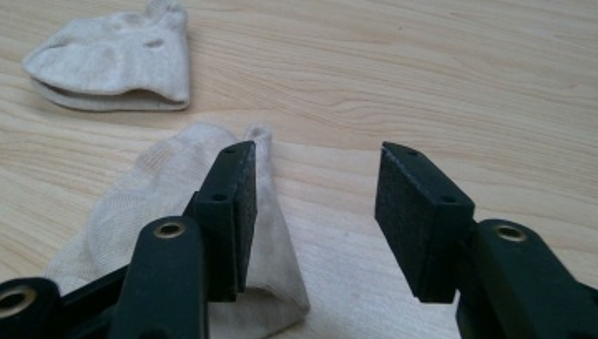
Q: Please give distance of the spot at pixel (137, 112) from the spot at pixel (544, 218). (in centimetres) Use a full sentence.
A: The distance separating the spot at pixel (137, 112) and the spot at pixel (544, 218) is roughly 21.4 cm.
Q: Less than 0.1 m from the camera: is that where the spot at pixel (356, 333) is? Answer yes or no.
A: no
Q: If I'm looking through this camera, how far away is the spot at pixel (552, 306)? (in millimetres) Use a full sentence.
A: The spot at pixel (552, 306) appears at a camera distance of 54 mm.
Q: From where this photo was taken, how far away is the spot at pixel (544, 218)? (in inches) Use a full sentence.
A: In this image, the depth of the spot at pixel (544, 218) is roughly 6.9 in.
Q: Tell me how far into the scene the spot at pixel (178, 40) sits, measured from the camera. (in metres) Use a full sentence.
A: From the viewpoint of this photo, the spot at pixel (178, 40) is 0.211 m away.
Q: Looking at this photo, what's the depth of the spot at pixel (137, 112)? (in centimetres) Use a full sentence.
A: The spot at pixel (137, 112) has a depth from the camera of 19.6 cm.
